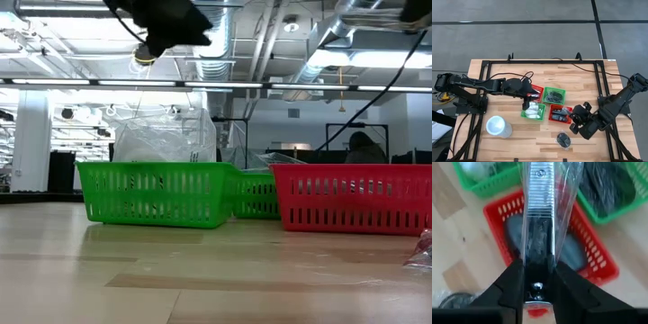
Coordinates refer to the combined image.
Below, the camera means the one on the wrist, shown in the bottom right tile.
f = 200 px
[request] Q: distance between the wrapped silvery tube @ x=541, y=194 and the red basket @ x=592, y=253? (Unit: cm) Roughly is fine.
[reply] 18 cm
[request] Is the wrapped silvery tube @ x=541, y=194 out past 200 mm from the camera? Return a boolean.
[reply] false
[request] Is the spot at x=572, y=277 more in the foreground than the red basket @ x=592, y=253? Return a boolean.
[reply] true
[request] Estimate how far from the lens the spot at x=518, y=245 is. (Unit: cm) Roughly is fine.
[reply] 26 cm
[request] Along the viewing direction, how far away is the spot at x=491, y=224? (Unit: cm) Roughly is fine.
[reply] 25 cm
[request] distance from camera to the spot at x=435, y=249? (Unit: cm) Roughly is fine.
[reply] 30 cm
